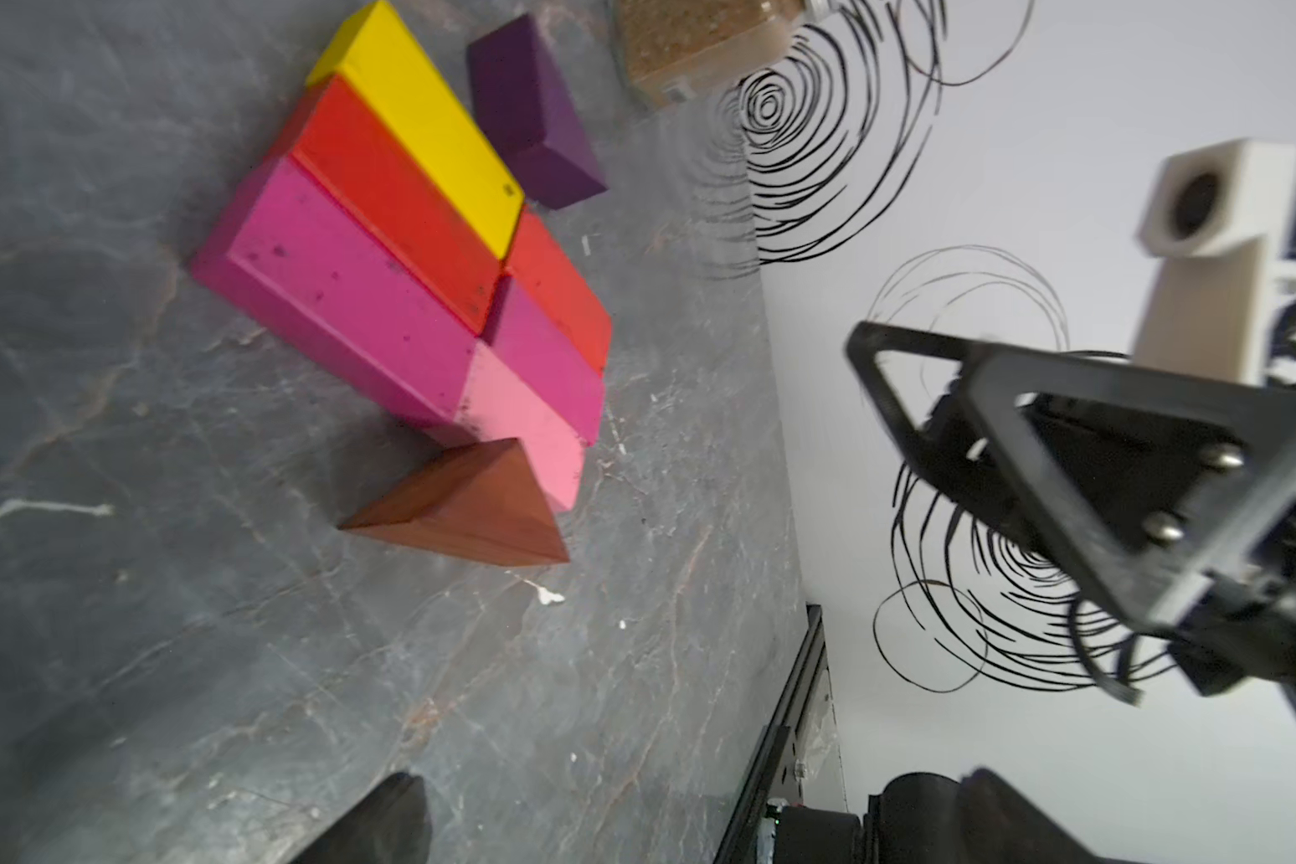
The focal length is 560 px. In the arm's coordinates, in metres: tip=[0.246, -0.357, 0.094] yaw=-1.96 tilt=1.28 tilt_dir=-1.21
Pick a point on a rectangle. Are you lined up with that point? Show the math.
Rectangle: at (336, 137)
Spot straight below the gripper: (319, 751)
Error right in the image ≈ -0.027 m (as if seen from straight overhead; perspective puts the point's pixel right of the landing spot)
Error up in the image ≈ 0.131 m
Image right, in the arm's axes = (cos(yaw), sin(yaw)) = (cos(-1.96), sin(-1.96)) = (-0.379, -0.925)
Image up, in the arm's axes = (-sin(yaw), cos(yaw)) = (0.925, -0.379)
Move = error right × image right + error up × image up = -0.027 × (-0.379, -0.925) + 0.131 × (0.925, -0.379) = (0.131, -0.025) m
Target = tip + move = (0.246, -0.357) + (0.131, -0.025) = (0.377, -0.382) m
Distance to move = √(0.131² + (-0.025)²) = 0.133 m
Lined up (within 0.02 m)? 0.133 ≥ 0.02, so no
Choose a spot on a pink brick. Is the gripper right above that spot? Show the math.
Pink brick: at (292, 263)
Spot straight below the gripper: (319, 751)
Error right in the image ≈ -0.032 m
Error up in the image ≈ 0.096 m
Image right, in the arm's axes = (cos(yaw), sin(yaw)) = (cos(-1.96), sin(-1.96)) = (-0.379, -0.925)
Image up, in the arm's axes = (-sin(yaw), cos(yaw)) = (0.925, -0.379)
Move = error right × image right + error up × image up = -0.032 × (-0.379, -0.925) + 0.096 × (0.925, -0.379) = (0.101, -0.007) m
Target = tip + move = (0.246, -0.357) + (0.101, -0.007) = (0.347, -0.364) m
Distance to move = √(0.101² + (-0.007)²) = 0.101 m
Lined up (within 0.02 m)? 0.101 ≥ 0.02, so no
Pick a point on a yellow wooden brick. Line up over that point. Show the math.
Yellow wooden brick: at (376, 54)
Spot straight below the gripper: (319, 751)
Error right in the image ≈ -0.020 m (as if seen from straight overhead; perspective puts the point's pixel right of the landing spot)
Error up in the image ≈ 0.160 m
Image right, in the arm's axes = (cos(yaw), sin(yaw)) = (cos(-1.96), sin(-1.96)) = (-0.379, -0.925)
Image up, in the arm's axes = (-sin(yaw), cos(yaw)) = (0.925, -0.379)
Move = error right × image right + error up × image up = -0.020 × (-0.379, -0.925) + 0.160 × (0.925, -0.379) = (0.156, -0.042) m
Target = tip + move = (0.246, -0.357) + (0.156, -0.042) = (0.402, -0.399) m
Distance to move = √(0.156² + (-0.042)²) = 0.162 m
Lined up before the move (within 0.02 m)? 0.162 ≥ 0.02, so no
